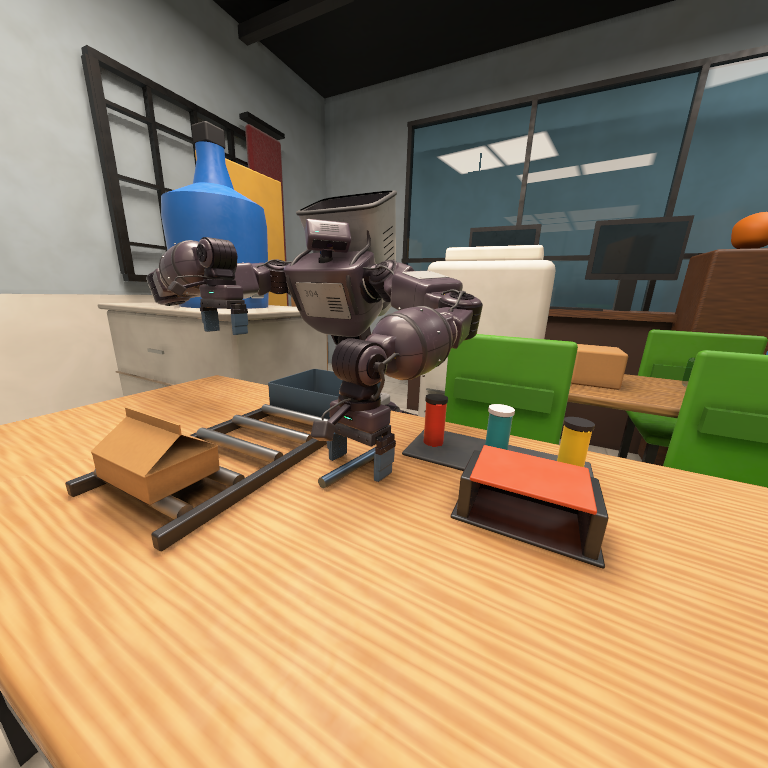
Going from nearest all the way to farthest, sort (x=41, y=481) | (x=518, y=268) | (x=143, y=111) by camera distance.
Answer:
1. (x=41, y=481)
2. (x=518, y=268)
3. (x=143, y=111)

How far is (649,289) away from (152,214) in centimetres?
407.9

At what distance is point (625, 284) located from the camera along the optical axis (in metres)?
2.316

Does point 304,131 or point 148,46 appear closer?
point 148,46

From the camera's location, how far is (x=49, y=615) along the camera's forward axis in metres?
0.296

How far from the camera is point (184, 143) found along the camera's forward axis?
8.770 ft

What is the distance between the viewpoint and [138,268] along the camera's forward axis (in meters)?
2.512

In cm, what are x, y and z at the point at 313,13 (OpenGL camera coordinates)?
(-58.4, 306.7, -265.6)

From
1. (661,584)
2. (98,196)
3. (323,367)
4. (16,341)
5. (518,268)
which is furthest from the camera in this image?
(98,196)

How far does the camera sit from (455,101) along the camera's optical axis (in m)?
3.409

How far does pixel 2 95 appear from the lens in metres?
1.801

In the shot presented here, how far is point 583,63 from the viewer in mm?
2896

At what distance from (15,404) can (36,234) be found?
107.1 centimetres

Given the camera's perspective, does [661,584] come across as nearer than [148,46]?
Yes

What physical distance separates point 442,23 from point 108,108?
283.1 cm

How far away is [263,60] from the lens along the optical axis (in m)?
3.206

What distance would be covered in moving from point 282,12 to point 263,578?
4.160 m

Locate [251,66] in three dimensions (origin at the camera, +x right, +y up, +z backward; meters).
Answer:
(-1.281, 3.070, -3.101)

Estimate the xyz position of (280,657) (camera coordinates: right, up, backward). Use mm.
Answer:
(-86, -229, -268)

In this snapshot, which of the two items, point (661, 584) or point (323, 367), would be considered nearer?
point (661, 584)

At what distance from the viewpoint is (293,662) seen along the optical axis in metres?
0.265

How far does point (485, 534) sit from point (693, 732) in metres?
0.212

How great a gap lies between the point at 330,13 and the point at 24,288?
10.733 feet
